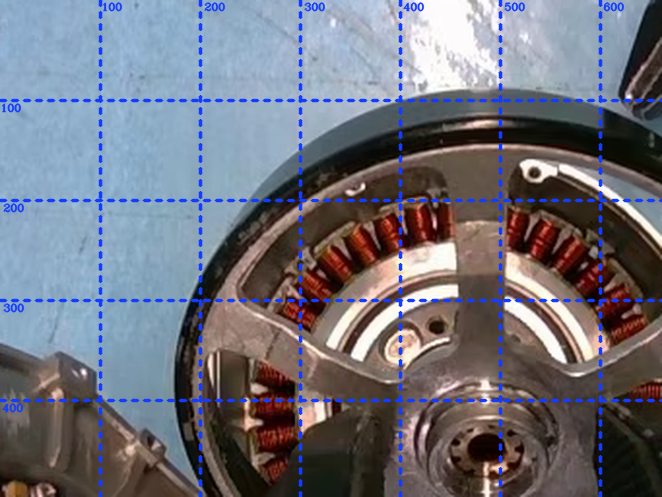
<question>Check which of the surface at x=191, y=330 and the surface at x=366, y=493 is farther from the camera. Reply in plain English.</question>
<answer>The farther one is the surface at x=191, y=330.</answer>
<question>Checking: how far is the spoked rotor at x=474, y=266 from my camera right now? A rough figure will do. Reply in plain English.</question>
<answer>0.09 m from the camera.</answer>
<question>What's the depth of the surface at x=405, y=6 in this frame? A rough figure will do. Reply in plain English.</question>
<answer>The depth is 0.19 m.</answer>
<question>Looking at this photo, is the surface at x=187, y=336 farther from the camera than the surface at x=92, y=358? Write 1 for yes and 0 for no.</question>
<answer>0</answer>
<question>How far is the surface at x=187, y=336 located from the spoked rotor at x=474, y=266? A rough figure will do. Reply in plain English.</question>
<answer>0.04 m or so.</answer>
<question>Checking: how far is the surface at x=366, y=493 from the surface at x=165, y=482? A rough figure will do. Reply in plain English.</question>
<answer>Approximately 0.05 m.</answer>
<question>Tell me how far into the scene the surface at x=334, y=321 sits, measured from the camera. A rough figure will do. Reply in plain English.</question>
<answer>That's 0.11 m.</answer>
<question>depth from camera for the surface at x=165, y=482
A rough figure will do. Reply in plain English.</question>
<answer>About 0.11 m.</answer>
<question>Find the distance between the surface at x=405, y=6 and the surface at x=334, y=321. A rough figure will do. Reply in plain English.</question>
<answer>It's about 0.11 m.</answer>
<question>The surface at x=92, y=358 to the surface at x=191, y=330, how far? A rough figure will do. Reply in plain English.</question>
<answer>About 0.09 m, straight-line.</answer>
